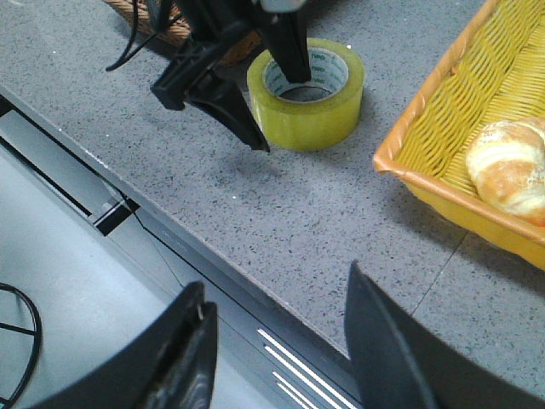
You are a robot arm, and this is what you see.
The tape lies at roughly 380 millimetres from the camera.
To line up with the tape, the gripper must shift right.
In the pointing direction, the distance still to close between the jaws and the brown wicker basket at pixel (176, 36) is 373 millimetres.
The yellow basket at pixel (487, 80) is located 381 millimetres from the end effector's fingertips.
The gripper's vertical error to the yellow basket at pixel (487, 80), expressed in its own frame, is 31 millimetres up.
